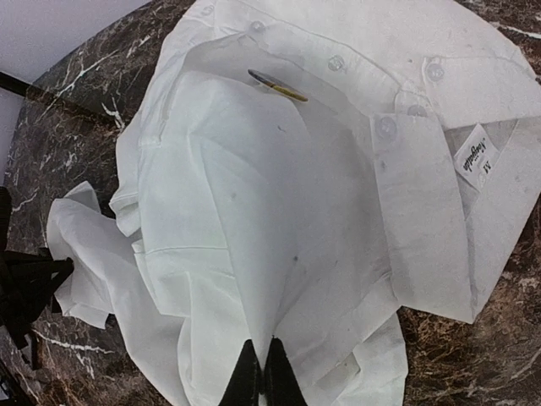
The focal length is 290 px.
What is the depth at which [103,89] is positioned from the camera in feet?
1.087

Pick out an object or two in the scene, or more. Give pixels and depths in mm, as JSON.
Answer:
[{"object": "brooch", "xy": [277, 85], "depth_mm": 189}, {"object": "size label", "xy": [475, 159], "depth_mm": 141}]

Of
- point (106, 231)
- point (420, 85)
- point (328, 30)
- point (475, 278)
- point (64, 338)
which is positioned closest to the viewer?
point (475, 278)

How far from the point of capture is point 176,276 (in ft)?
0.502

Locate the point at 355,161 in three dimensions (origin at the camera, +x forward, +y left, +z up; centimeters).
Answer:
(16.7, -5.6, 2.6)

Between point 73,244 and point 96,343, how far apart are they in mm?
129

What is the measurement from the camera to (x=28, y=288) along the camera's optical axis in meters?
0.209

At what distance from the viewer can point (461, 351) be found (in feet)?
0.438

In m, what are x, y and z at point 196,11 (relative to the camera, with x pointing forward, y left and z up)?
(0.241, 0.067, 0.193)

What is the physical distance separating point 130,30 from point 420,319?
0.467m

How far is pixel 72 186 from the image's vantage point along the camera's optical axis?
0.325m

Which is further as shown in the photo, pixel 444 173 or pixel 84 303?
pixel 84 303

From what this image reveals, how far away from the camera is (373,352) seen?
14.9cm

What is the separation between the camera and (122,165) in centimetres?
23.6

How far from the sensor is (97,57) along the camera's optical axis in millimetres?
362

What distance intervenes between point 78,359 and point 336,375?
1.065ft

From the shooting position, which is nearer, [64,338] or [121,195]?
[121,195]

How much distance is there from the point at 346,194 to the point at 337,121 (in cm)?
5.2
